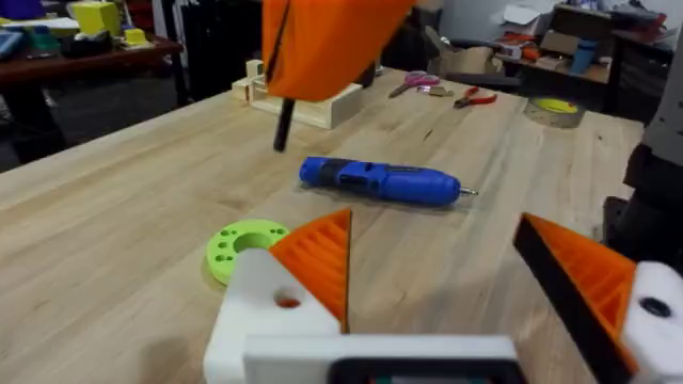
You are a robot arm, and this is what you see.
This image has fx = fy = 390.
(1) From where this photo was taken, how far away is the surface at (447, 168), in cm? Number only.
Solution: 58.8
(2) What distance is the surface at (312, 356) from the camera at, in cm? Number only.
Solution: 10.0
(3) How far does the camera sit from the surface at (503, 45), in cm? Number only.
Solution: 189.5
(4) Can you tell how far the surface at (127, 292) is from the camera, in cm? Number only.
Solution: 35.6
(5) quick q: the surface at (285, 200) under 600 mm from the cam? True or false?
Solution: True
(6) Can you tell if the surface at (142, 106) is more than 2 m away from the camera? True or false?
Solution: True
